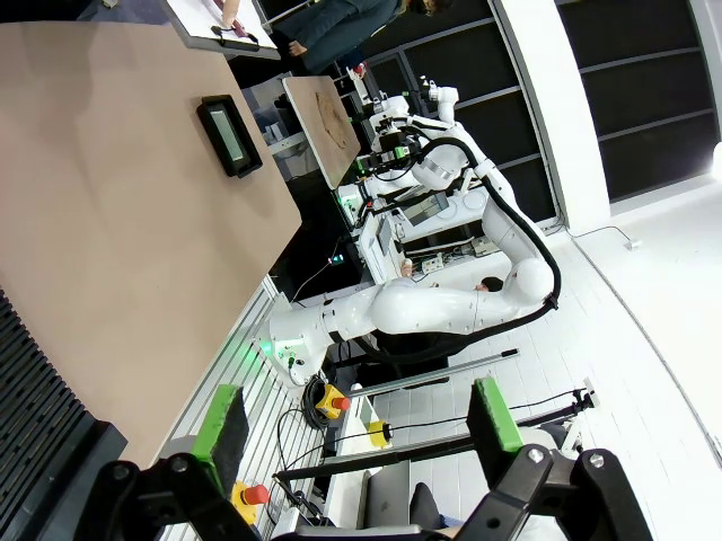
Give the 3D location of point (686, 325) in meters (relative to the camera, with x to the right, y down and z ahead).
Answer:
(2.704, 0.401, 2.611)

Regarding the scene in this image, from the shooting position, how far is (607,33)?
3514 mm

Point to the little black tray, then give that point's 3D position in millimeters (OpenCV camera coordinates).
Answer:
(228, 135), at (-288, -309, 830)

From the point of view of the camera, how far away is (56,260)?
0.374m

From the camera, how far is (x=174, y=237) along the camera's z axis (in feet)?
1.954

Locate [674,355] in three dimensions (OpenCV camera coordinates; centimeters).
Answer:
(242.7, 61.0, 246.6)

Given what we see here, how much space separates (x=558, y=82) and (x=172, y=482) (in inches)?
191.08

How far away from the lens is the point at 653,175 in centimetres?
433.0

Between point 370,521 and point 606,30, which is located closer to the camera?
point 370,521

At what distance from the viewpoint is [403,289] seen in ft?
3.157

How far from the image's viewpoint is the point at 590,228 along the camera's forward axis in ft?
15.225

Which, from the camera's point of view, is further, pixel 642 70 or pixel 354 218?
pixel 642 70

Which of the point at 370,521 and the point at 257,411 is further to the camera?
the point at 370,521

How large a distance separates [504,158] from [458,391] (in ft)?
9.581

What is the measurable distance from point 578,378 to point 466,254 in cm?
256.1

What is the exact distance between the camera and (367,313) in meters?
0.987

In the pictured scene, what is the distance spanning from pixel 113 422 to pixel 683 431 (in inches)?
117.56

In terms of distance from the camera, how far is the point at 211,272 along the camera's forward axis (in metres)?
0.662
